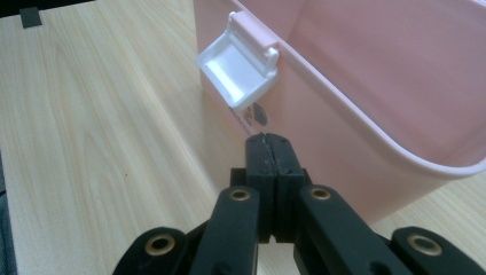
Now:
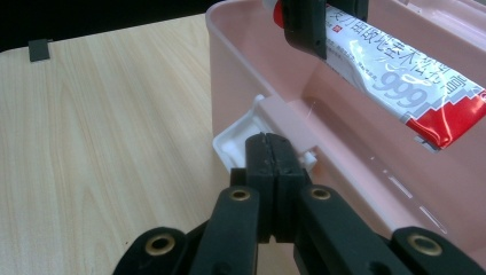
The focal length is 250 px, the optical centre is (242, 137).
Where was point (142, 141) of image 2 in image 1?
[136, 93]
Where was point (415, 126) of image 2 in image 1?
moved
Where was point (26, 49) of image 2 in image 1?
[19, 17]
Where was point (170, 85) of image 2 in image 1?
[160, 46]
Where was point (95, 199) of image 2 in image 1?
[96, 142]
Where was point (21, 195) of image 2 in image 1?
[27, 139]
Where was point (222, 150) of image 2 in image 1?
[205, 67]
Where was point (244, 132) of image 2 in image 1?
[224, 52]
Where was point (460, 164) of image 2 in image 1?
[421, 95]
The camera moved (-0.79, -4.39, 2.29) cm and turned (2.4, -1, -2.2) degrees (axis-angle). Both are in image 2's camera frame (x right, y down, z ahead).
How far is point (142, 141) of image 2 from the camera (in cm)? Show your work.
In image 1: (136, 93)
Lens distortion: small
With the camera's turn undone = (136, 93) rotated by (-2.4, 1, 2.2) degrees = (143, 100)
Parallax in y = 100 − 141 = -41 px
Pixels from centre = 100 − 137 = -37 px
Depth = (focal length × move down − pixels from centre × move ahead) / parallax = (250 × (-4.39) − (-37) × 2.29) / (-41) = (-1097.5 − (-84.73)) / (-41) = -1012.77 / (-41) = 24.7 cm
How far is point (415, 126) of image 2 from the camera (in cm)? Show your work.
In image 1: it moved, so can't triangulate
Depth by eye ≈ 9.8 cm
